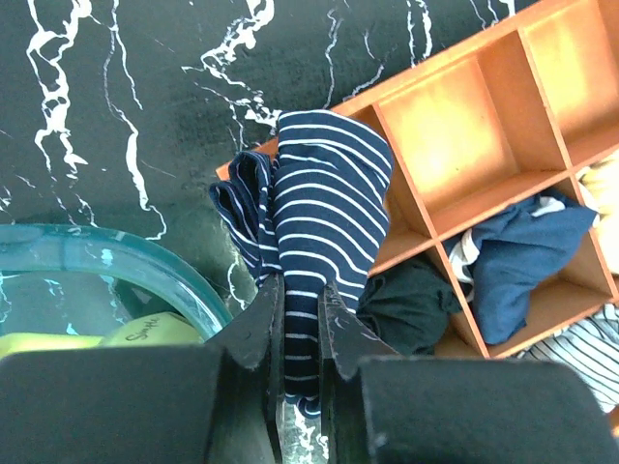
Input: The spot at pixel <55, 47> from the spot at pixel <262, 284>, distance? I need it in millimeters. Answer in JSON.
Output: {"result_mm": 213}
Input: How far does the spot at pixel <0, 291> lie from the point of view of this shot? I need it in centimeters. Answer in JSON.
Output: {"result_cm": 25}
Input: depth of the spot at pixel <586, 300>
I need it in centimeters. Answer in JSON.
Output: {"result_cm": 22}
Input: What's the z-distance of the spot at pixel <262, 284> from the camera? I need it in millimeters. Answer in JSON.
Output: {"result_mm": 129}
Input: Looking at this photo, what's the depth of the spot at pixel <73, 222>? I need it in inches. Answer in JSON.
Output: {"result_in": 10}
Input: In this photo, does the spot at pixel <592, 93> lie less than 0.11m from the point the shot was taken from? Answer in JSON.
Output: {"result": false}
